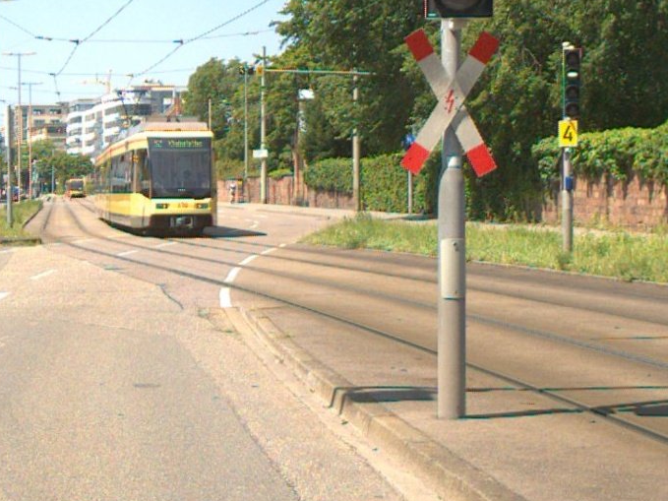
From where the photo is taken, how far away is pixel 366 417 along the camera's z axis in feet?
33.0

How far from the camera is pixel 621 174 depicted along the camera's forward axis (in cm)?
4232

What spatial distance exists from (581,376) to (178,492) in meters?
4.78

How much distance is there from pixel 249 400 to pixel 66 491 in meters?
3.42

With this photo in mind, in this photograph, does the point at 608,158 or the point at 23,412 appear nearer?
the point at 23,412

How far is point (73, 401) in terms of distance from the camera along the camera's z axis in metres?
11.0

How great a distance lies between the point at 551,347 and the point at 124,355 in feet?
11.9

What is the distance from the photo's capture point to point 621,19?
47.7m

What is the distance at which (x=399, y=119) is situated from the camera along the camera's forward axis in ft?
197

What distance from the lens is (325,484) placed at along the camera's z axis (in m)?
8.21

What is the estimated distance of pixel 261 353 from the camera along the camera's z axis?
560 inches

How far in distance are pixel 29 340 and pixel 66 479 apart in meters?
7.66

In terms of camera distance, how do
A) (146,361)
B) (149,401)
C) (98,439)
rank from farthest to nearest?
(146,361) > (149,401) > (98,439)

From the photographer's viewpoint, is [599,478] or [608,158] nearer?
[599,478]

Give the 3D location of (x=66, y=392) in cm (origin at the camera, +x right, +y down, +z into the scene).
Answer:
(-193, 98, 1140)

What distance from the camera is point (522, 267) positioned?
2665 cm

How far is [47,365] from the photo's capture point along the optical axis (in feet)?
43.0

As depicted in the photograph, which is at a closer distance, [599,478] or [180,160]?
[599,478]

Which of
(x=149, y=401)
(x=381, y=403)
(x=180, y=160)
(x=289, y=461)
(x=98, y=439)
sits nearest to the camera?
(x=289, y=461)

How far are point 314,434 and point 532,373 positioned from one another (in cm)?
284

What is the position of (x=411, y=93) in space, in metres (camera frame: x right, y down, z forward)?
(2.70, -5.26, 56.27)

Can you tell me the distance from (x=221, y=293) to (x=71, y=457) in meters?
12.3

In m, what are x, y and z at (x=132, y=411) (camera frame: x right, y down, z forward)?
(-1.32, 1.02, 10.46)
